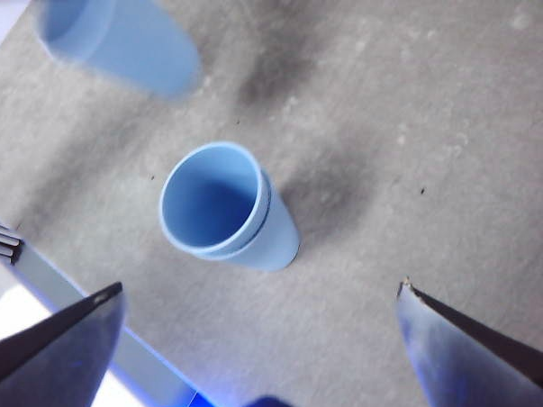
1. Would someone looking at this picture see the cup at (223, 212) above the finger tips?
Yes.
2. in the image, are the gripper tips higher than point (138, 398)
Yes.
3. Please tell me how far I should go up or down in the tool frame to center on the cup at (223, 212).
Down 5.9 cm.
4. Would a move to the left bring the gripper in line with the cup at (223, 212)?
Yes.
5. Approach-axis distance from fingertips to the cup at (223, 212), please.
23.0 cm.
